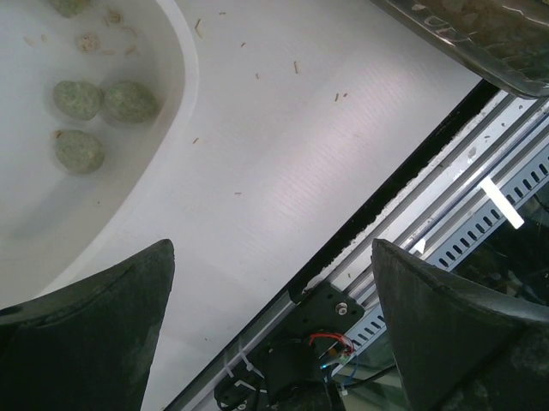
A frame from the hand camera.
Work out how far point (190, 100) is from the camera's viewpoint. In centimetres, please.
19.9
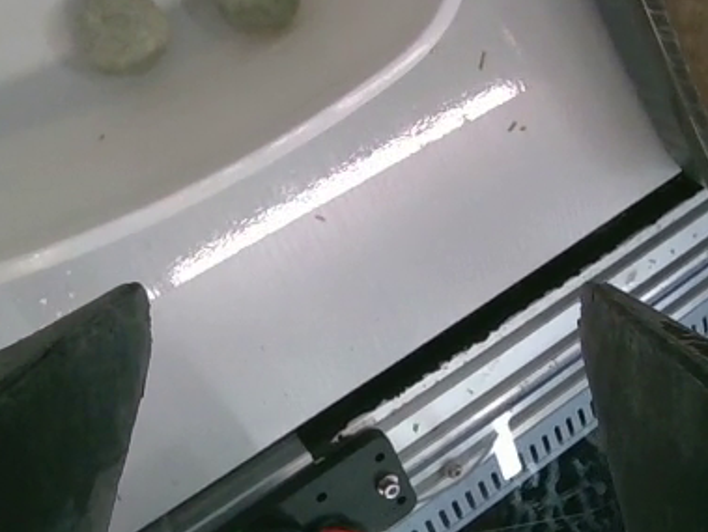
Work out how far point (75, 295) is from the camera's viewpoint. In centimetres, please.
33.4
